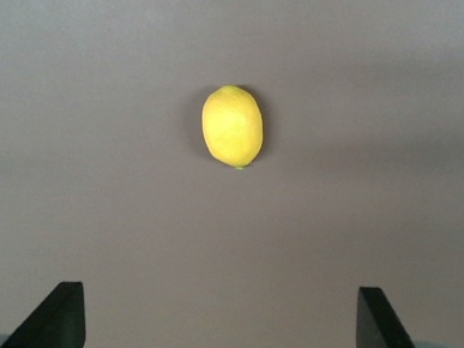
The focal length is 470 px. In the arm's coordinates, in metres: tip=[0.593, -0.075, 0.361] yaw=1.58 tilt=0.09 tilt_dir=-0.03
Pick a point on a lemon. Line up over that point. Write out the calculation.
Lemon: at (232, 119)
Where the gripper would land: (241, 142)
Offset right in the picture ≈ -0.009 m
Offset up in the picture ≈ 0.023 m
Picture right, in the arm's axes = (cos(yaw), sin(yaw)) = (cos(1.58), sin(1.58)) = (-0.009, 1.000)
Picture up, in the arm's axes = (-sin(yaw), cos(yaw)) = (-1.000, -0.009)
Move = offset right × picture right + offset up × picture up = -0.009 × (-0.009, 1.000) + 0.023 × (-1.000, -0.009) = (-0.023, -0.009) m
Target = tip + move = (0.593, -0.075) + (-0.023, -0.009) = (0.570, -0.084) m
Distance to move = √((-0.023)² + (-0.009)²) = 0.025 m
Lined up before the move (within 0.02 m)? 0.025 ≥ 0.02, so no
